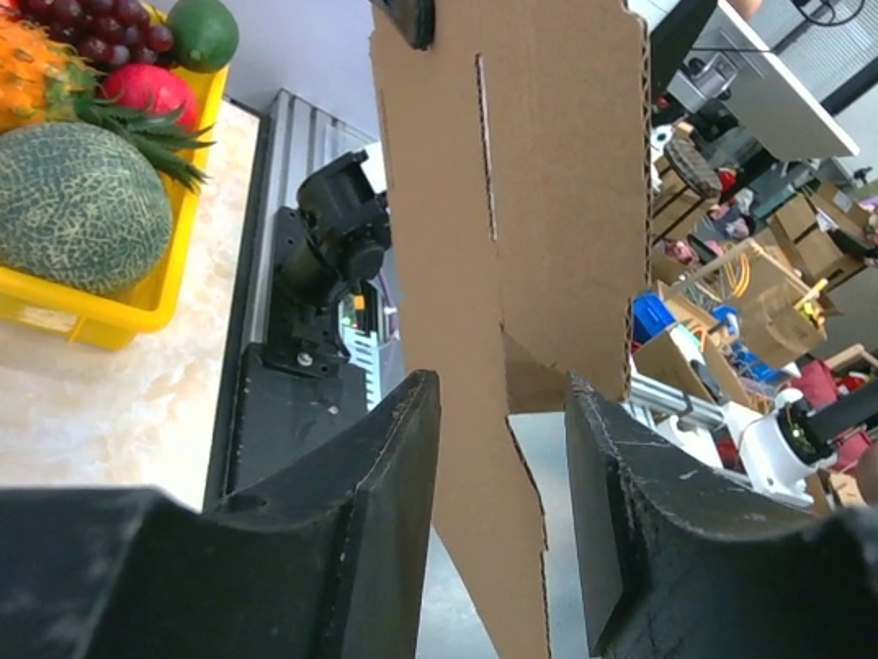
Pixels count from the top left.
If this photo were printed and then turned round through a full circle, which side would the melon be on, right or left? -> left
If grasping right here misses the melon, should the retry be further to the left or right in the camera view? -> left
